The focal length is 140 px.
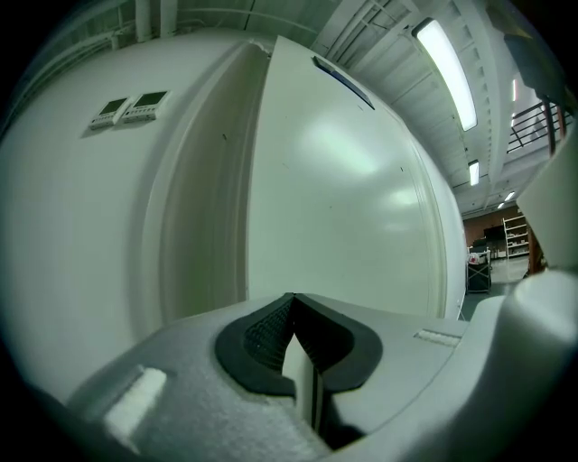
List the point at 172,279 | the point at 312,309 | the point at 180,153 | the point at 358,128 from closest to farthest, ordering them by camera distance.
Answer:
the point at 312,309, the point at 172,279, the point at 180,153, the point at 358,128

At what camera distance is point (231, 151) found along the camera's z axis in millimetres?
162

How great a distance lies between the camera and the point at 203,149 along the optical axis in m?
0.161

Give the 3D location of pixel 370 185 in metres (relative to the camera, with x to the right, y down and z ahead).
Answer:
(0.145, -0.079, 0.217)

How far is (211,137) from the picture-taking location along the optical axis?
0.550ft

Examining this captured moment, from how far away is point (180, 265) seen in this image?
12.5 centimetres

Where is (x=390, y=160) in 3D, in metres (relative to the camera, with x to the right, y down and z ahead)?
(0.268, -0.185, 0.292)

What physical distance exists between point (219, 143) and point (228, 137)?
0.063 ft

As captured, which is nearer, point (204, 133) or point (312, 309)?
point (312, 309)

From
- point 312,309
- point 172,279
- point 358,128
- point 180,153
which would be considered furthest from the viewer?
point 358,128

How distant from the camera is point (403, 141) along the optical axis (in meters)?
0.450

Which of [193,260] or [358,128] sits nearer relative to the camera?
[193,260]

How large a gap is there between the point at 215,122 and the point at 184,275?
233 millimetres

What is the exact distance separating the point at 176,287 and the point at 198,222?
79 mm

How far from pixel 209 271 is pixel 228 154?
5.96 inches

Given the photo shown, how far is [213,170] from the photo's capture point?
162 millimetres

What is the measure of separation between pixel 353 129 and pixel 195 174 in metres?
0.296

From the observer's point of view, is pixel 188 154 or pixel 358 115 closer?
pixel 188 154

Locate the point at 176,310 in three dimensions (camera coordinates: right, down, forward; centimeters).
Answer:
(-13.1, 9.5, 11.6)

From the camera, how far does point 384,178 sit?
0.247 m

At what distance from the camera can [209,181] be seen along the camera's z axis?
157mm

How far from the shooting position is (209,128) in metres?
0.167

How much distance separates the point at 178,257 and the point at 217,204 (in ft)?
0.251
